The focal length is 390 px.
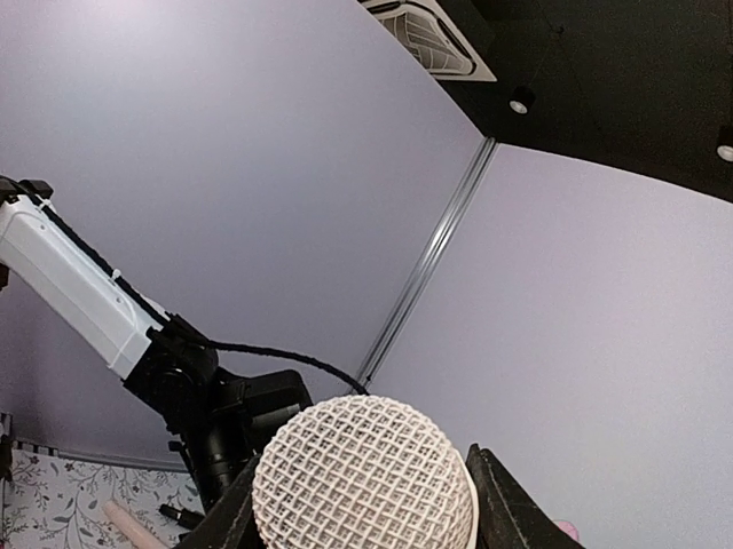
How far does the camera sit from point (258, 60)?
0.531 metres

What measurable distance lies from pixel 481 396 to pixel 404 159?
0.506 meters

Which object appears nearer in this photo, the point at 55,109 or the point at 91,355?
the point at 55,109

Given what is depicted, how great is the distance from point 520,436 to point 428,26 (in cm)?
252.2

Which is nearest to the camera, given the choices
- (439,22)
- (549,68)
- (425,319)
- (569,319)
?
(569,319)

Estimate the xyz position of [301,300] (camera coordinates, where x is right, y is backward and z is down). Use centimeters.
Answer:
(-12.9, -75.8, 5.5)

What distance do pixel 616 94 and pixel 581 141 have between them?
2.710 feet

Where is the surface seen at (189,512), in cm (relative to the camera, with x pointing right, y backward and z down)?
(-29.6, -51.7, 40.0)

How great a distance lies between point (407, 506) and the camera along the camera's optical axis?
0.211 feet

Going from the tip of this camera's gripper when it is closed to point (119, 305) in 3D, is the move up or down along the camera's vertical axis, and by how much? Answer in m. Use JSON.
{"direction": "up", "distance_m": 0.026}

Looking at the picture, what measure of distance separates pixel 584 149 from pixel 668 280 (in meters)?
3.553

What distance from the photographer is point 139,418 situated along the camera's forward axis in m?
0.623

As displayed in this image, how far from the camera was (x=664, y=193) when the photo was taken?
587 mm

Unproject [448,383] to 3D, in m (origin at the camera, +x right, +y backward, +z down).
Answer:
(0.170, -0.790, 0.235)

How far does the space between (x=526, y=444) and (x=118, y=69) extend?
2.964 feet

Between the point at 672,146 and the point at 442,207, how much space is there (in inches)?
129.63

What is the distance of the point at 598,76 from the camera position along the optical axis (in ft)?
8.395

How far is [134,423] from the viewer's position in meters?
0.620

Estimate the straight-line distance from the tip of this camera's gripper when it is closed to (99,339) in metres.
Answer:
0.273

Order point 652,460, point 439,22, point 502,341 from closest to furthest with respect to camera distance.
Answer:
point 652,460
point 502,341
point 439,22

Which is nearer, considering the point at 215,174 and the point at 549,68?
the point at 215,174

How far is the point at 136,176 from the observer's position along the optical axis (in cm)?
49.2

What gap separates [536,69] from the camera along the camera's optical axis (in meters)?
2.807

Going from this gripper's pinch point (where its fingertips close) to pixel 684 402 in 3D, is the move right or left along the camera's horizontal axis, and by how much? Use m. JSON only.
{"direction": "right", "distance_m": 0.518}

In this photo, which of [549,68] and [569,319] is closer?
[569,319]

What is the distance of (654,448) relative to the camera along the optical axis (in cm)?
47.7

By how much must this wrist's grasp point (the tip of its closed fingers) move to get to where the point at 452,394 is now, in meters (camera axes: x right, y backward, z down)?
(0.176, -0.681, 0.201)
